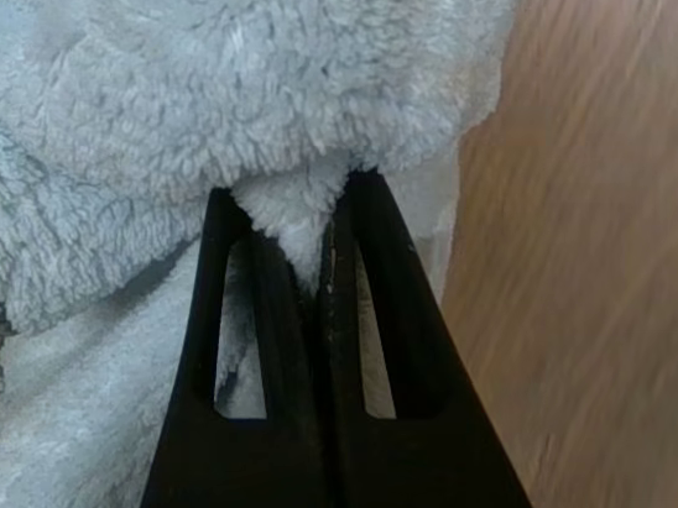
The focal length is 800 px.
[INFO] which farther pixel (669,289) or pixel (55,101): pixel (669,289)
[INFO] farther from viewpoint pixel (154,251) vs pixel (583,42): pixel (583,42)
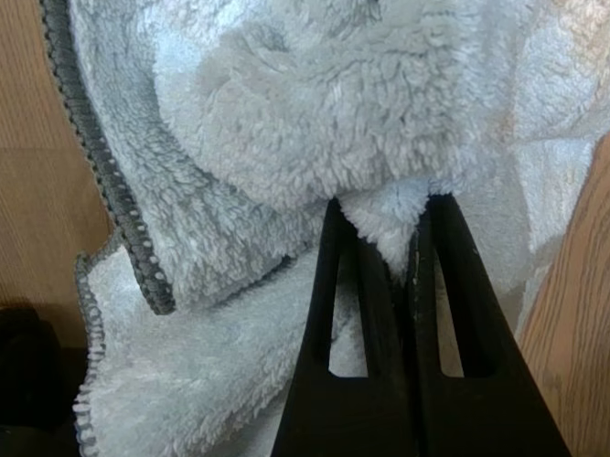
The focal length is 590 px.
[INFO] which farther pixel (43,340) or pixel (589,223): pixel (43,340)
